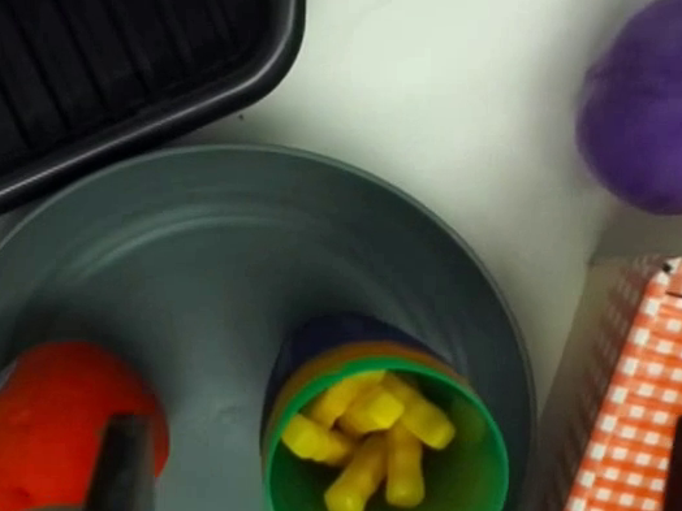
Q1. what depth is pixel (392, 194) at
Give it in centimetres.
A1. It's 37.2 centimetres away.

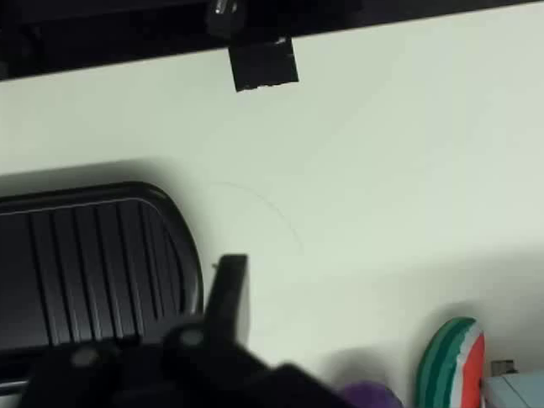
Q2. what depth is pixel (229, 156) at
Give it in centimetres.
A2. It's 49.1 centimetres away.

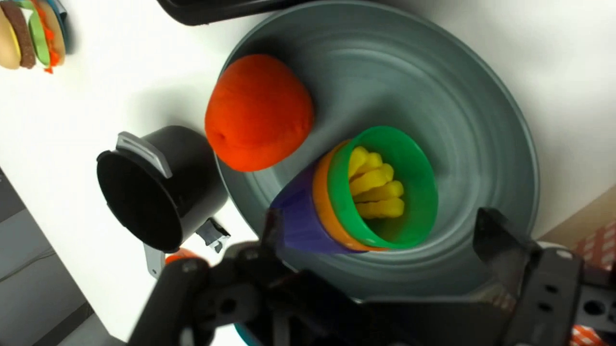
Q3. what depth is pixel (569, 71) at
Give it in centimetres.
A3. It's 19.8 centimetres away.

